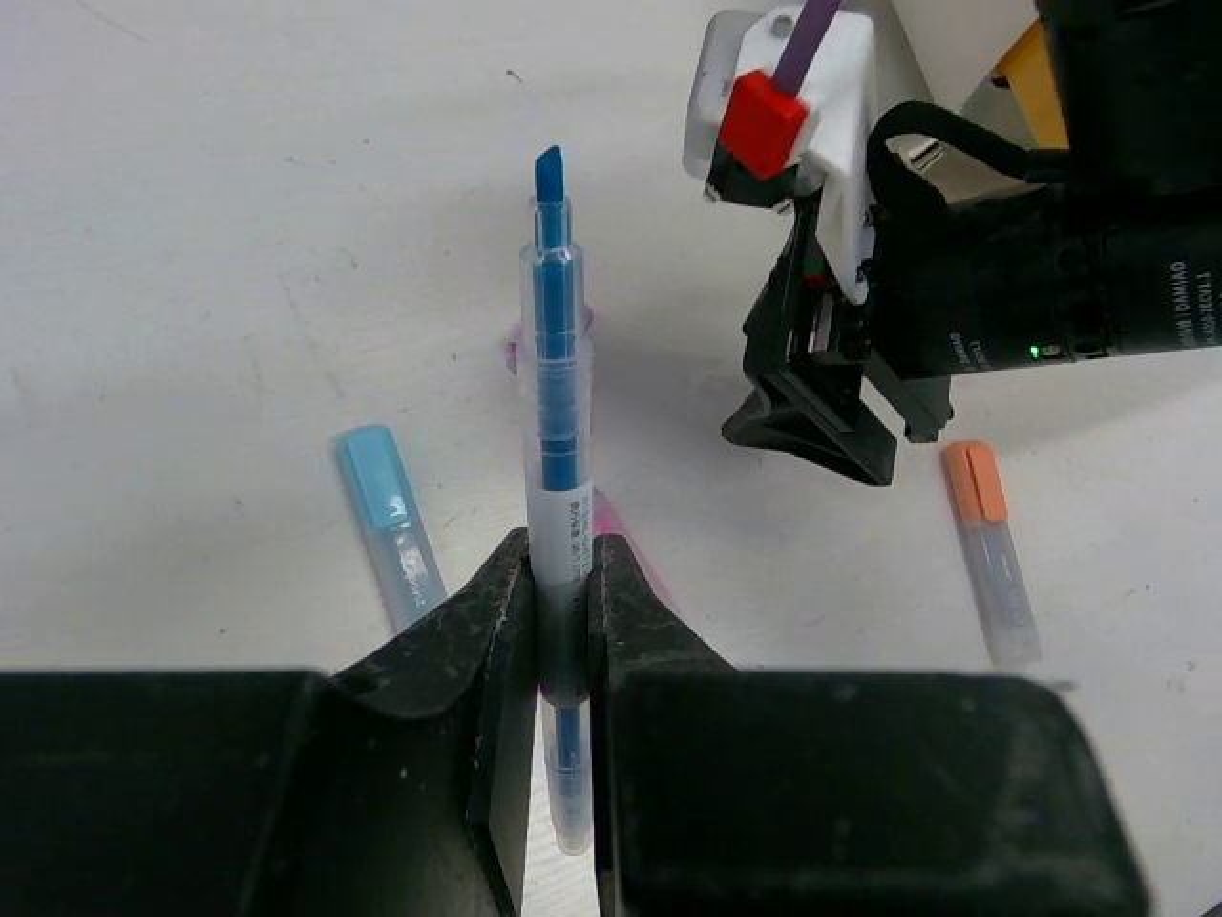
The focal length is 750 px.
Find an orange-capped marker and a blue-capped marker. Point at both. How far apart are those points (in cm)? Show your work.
Orange-capped marker: at (974, 476), depth ≈ 39.1 cm
Blue-capped marker: at (379, 491), depth ≈ 30.8 cm
Offset in the image plane ≈ 28.8 cm
Depth offset = 39.1 - 30.8 = 8.3 cm
Straight-line distance = √(offset in the image plane² + depth offset²) = √(28.8² + 8.3²) = 30.0 cm
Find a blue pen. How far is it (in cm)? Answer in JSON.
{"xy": [554, 358], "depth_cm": 9.8}
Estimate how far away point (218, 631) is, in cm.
29.5
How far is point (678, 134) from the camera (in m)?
0.414
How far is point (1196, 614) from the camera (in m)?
0.427
